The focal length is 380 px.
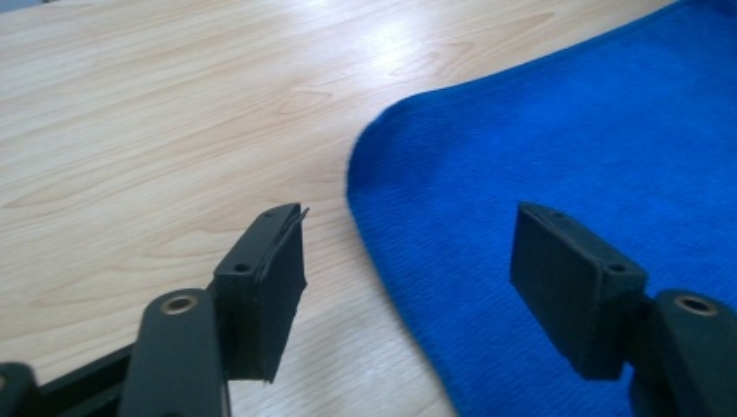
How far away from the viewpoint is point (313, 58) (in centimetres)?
22.7

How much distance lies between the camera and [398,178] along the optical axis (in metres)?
0.162

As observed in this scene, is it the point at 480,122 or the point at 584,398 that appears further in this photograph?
the point at 480,122

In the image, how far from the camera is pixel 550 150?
0.180 meters

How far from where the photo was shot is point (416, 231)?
0.153 m

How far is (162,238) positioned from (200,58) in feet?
0.413

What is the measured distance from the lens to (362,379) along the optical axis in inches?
4.94

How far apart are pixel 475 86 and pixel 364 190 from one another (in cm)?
8.3

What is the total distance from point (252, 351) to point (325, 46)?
20.7 cm

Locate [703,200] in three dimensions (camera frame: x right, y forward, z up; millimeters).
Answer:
(146, 164, 4)

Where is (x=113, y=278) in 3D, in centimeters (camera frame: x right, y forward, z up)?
(-9.9, 14.5, -2.7)

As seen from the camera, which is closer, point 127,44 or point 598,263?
point 598,263

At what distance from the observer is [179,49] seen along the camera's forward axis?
231 mm

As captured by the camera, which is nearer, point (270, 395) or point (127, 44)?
point (270, 395)

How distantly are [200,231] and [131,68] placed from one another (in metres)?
0.131

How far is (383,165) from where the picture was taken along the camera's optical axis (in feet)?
0.523

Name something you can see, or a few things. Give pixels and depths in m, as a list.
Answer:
- wooden table [157, 112]: 0.199 m
- blue cloth [574, 148]: 0.181 m

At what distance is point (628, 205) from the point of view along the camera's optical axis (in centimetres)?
16.4
